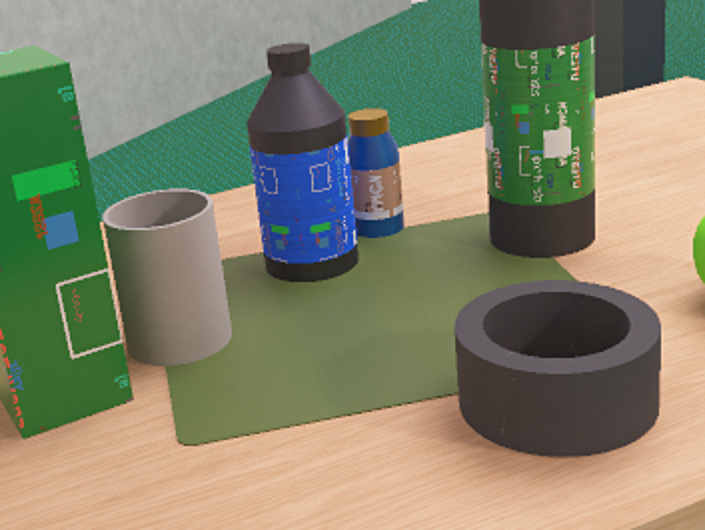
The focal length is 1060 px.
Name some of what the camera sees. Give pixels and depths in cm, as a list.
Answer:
- box (28, 235): 56.7 cm
- mug (168, 277): 64.3 cm
- bottle (374, 175): 80.6 cm

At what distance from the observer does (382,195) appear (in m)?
0.814

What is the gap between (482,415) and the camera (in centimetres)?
56.2

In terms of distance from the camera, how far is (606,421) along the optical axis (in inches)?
21.26

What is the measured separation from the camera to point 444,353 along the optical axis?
65.3 centimetres

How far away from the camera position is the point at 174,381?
0.649 m

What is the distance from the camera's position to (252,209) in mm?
914

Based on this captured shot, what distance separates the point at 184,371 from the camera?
659 millimetres

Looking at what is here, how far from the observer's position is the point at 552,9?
27.35 inches
